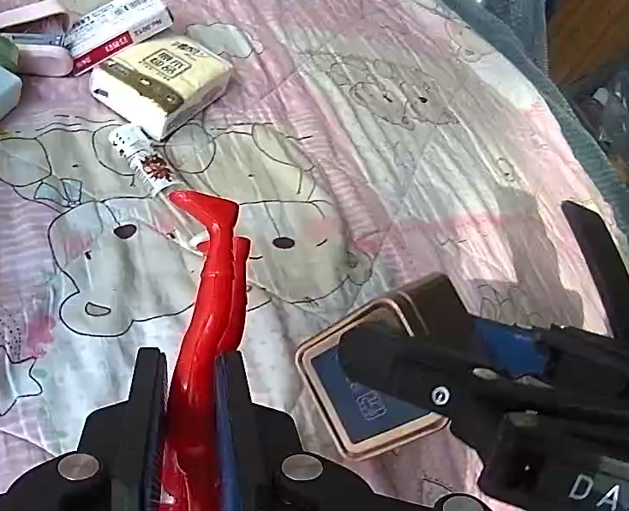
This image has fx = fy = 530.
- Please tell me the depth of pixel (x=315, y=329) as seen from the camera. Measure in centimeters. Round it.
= 27
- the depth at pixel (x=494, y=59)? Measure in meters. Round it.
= 0.63
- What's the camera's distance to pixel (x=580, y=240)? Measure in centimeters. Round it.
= 51
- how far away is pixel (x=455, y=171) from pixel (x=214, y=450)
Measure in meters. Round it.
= 0.38
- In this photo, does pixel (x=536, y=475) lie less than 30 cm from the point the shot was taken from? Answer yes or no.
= yes
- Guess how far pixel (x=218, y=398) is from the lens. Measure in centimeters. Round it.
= 10
